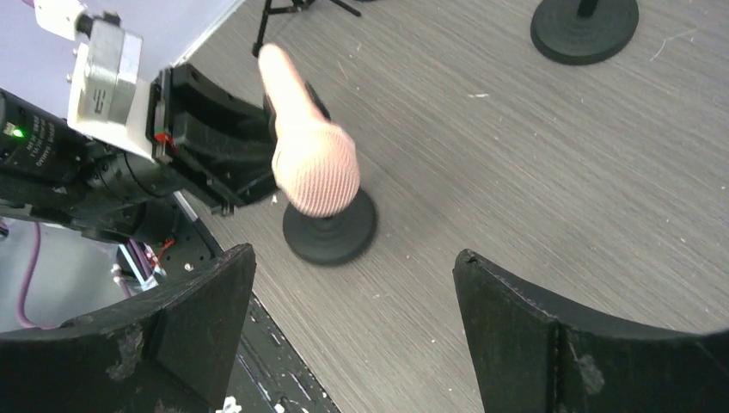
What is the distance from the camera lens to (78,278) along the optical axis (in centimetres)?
56.9

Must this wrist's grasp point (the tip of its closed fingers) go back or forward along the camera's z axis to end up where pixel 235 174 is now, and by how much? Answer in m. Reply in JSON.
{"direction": "forward", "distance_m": 0.143}

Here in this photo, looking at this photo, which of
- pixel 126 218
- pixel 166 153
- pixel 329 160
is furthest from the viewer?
pixel 126 218

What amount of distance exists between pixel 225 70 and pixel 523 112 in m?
0.450

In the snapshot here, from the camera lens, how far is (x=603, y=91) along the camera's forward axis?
408 mm

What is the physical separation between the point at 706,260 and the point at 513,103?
9.51 inches

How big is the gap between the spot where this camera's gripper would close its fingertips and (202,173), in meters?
0.180

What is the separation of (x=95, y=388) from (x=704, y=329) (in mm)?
450

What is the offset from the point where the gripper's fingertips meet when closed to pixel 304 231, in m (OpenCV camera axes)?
(-0.060, 0.006, 0.276)

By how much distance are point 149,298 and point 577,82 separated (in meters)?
0.475

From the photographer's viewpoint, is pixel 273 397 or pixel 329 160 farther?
pixel 273 397

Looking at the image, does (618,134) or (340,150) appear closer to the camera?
(340,150)

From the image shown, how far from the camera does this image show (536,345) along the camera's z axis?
0.080m

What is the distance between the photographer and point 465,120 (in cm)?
44.9

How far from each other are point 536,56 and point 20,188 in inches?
20.00

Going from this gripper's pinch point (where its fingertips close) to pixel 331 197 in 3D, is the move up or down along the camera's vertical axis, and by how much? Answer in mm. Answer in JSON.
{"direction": "up", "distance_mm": 25}

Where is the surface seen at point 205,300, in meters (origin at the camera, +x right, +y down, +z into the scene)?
(-0.043, 0.025, 0.104)

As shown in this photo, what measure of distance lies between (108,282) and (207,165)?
0.411m

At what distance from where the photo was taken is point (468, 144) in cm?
44.0

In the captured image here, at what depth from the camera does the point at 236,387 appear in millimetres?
445

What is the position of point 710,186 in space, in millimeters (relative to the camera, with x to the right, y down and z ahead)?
(339, -24, 356)

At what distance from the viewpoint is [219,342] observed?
114 millimetres

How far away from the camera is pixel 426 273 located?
416 millimetres

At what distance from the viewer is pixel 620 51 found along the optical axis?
0.414m

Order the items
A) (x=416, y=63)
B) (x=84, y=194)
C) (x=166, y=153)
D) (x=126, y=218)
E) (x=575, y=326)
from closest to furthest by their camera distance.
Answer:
(x=575, y=326), (x=166, y=153), (x=84, y=194), (x=126, y=218), (x=416, y=63)

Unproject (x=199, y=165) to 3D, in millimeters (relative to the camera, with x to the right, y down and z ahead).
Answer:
(-114, -32, 263)

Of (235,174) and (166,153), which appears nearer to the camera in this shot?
(166,153)
